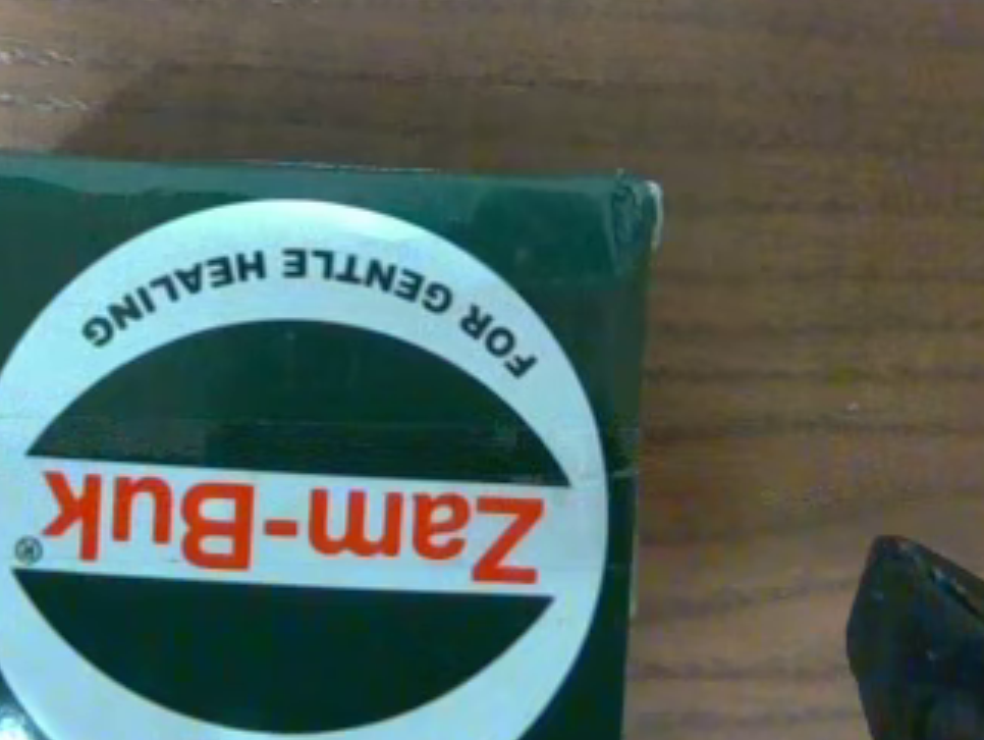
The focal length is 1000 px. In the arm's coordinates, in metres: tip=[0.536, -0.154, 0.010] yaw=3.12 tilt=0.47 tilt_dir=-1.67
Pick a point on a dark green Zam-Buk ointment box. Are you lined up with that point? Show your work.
Dark green Zam-Buk ointment box: pixel (294, 423)
Going straight down, the gripper lands at: (358, 614)
Error right in the picture ~ -0.006 m
Error up in the picture ~ 0.020 m
Picture right, in the arm's axes = (cos(yaw), sin(yaw)) = (cos(3.12), sin(3.12)) = (-1.000, 0.022)
Picture up, in the arm's axes = (-sin(yaw), cos(yaw)) = (-0.022, -1.000)
Move = error right * picture right + error up * picture up = -0.006 * (-1.000, 0.022) + 0.020 * (-0.022, -1.000) = (0.006, -0.020) m
New position = tip + move = (0.536, -0.154) + (0.006, -0.020) = (0.542, -0.174) m
Distance to move = sqrt(0.006**2 + (-0.020)**2) = 0.021 m
Lined up (within 0.02 m)? 0.021 >= 0.02, so no
